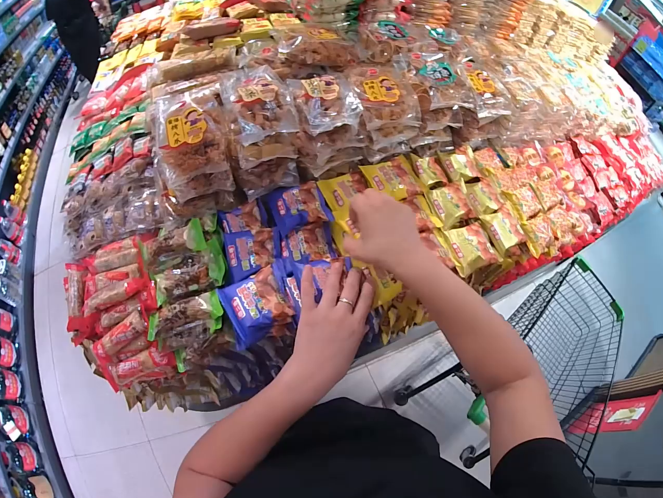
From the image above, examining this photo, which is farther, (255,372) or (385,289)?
(255,372)

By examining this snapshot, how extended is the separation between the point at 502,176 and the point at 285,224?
438mm

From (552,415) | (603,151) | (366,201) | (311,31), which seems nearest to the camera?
(552,415)

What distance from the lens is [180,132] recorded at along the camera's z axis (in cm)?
36.4

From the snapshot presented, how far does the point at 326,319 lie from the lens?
1.246ft

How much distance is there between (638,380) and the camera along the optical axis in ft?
3.212

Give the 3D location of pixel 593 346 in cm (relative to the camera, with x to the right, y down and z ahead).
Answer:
(108.0, 40.2, 94.3)

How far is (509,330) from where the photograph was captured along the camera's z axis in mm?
337

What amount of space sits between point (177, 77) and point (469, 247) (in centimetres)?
59.2

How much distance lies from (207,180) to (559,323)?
1434 millimetres

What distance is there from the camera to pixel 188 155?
14.60 inches

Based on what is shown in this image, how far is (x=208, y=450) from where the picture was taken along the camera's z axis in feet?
1.086

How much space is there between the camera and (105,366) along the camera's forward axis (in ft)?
1.199

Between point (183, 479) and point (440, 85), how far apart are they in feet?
2.282

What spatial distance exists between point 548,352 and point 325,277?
122.5cm

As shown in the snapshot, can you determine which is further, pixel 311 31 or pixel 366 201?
pixel 311 31

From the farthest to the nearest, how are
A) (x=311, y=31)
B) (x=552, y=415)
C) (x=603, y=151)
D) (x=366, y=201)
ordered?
(x=603, y=151)
(x=311, y=31)
(x=366, y=201)
(x=552, y=415)

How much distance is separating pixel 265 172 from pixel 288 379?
31.2 cm

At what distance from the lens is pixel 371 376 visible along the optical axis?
146.0 cm

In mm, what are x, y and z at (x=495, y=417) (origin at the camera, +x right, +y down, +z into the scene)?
(197, 207, 313)

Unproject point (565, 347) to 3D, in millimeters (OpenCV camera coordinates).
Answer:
(1031, 433, 1081)

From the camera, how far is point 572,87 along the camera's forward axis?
59.4cm
